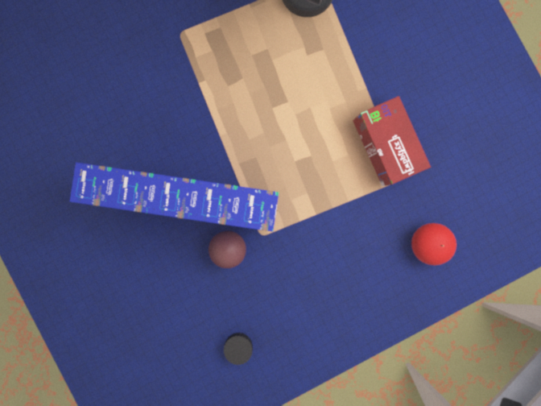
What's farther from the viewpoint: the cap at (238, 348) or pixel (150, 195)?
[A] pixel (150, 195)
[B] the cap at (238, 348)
B
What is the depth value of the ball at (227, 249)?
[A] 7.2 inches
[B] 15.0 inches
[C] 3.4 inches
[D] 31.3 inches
D
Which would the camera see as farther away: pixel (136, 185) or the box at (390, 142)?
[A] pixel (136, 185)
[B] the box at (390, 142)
B
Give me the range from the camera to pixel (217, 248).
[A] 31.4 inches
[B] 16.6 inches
A
